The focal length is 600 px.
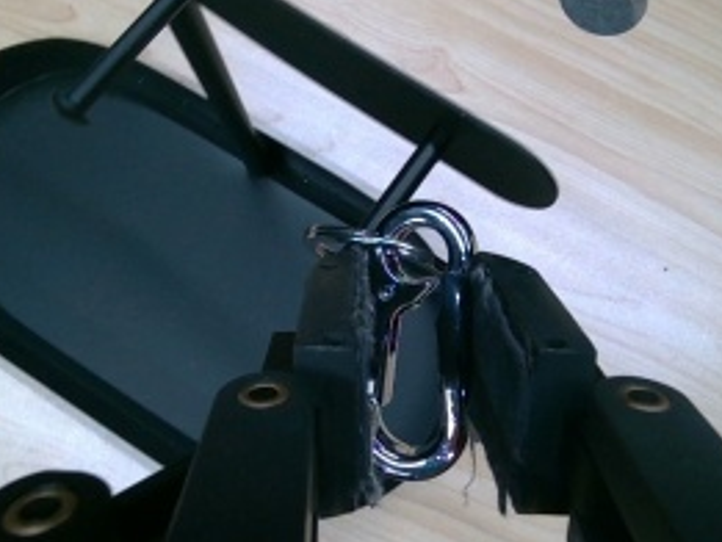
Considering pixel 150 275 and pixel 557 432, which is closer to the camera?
pixel 557 432

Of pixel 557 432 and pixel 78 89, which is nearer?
pixel 557 432

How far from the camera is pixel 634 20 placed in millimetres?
333

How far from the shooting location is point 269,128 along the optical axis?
327 millimetres

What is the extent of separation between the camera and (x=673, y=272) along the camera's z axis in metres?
0.307

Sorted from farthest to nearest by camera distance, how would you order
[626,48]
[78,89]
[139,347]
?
[626,48], [139,347], [78,89]

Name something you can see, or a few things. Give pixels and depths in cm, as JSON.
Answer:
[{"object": "black hook rack", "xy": [338, 67], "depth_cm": 12.4}, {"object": "silver carabiner", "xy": [413, 352], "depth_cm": 29.8}]

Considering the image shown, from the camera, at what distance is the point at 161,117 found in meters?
0.325

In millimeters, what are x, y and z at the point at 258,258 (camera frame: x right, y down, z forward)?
(-52, -6, 310)

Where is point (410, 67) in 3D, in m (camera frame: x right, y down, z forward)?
(0.027, -0.111, 0.331)

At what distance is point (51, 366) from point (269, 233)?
127 millimetres

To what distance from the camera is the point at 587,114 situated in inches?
12.73

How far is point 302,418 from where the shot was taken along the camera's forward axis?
69 mm

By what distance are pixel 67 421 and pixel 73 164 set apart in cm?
13.4

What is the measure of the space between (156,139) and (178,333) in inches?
4.12

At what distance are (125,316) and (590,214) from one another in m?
0.245

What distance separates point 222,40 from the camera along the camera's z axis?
337mm

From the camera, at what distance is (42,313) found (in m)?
0.307
